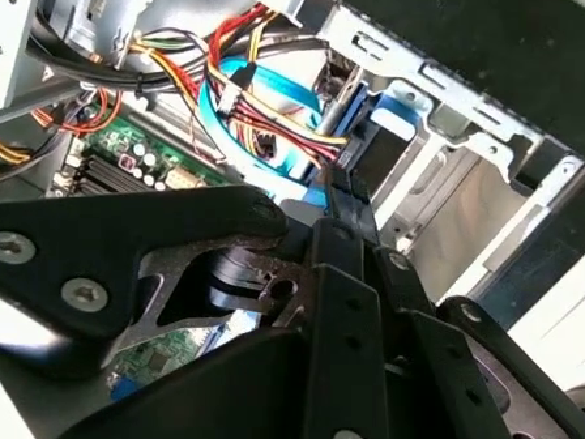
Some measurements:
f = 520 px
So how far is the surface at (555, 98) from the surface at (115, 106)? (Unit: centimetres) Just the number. 27.3
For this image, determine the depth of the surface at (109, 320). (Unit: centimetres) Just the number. 7.2
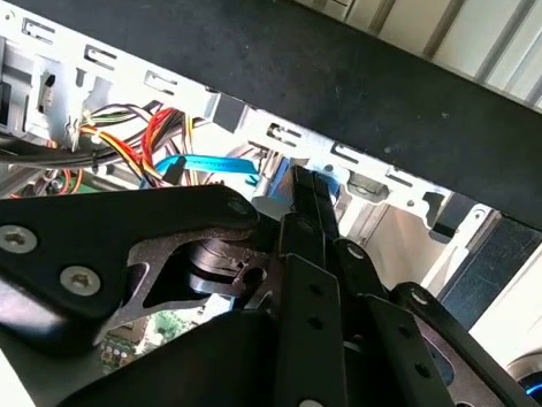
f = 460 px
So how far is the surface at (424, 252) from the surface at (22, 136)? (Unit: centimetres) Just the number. 29.5
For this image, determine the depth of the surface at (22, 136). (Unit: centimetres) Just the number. 34.1
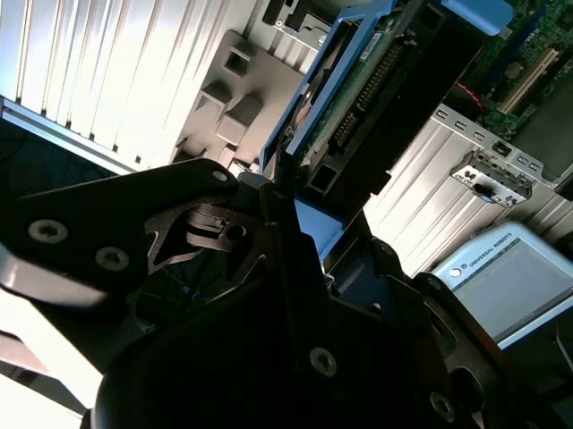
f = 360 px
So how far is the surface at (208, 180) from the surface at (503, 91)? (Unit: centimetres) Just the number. 48.9
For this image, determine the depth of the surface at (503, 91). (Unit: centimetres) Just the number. 45.6
